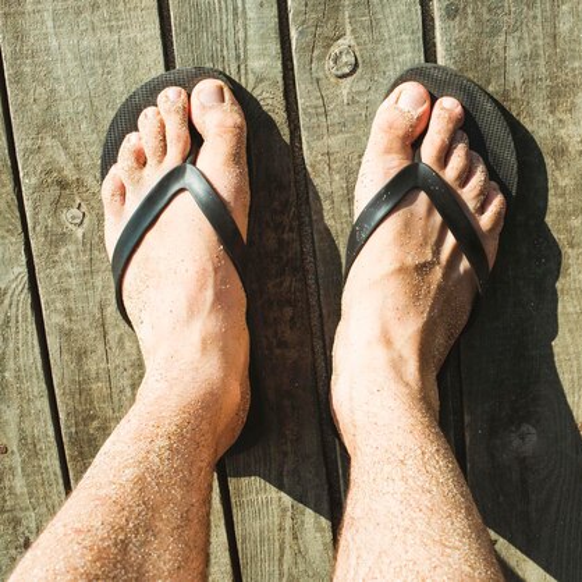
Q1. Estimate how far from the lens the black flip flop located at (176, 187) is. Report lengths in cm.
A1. 89.5 cm

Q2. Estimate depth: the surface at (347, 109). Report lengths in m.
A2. 0.883 m

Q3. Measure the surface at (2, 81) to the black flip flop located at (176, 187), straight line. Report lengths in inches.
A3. 5.4 in

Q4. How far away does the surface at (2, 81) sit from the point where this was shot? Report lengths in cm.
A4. 87.1 cm

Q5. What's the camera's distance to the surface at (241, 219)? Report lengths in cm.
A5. 87.9 cm

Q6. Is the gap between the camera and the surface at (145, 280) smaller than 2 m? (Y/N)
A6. Y

